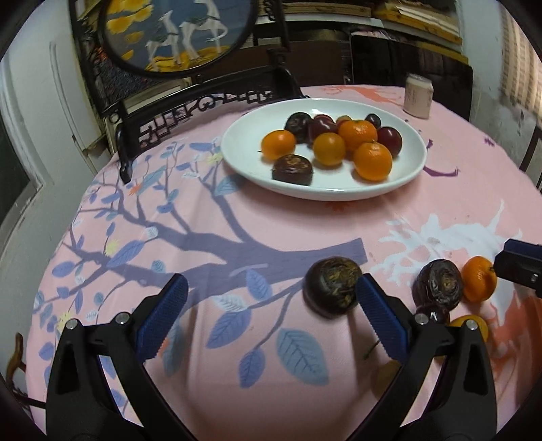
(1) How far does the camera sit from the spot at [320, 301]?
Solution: approx. 118 millimetres
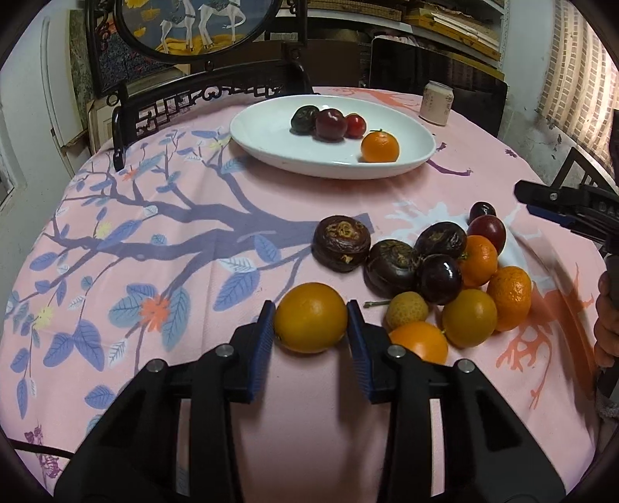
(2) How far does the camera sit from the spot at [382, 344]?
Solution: approx. 84 millimetres
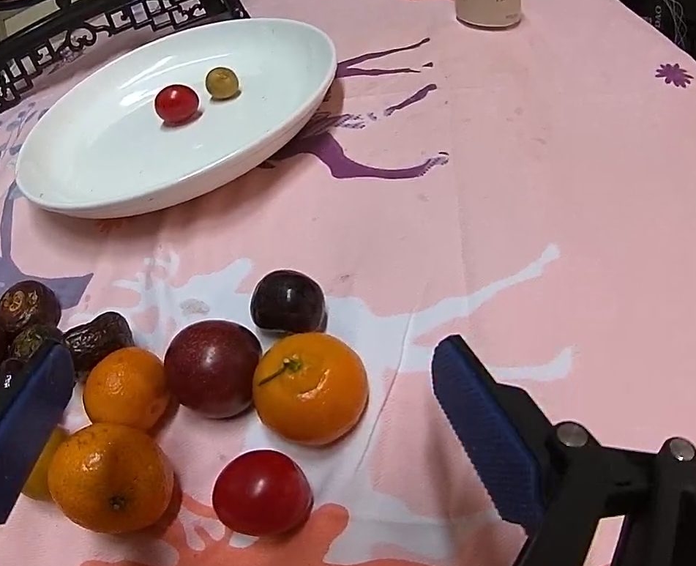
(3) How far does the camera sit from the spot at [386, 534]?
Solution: approx. 139 millimetres
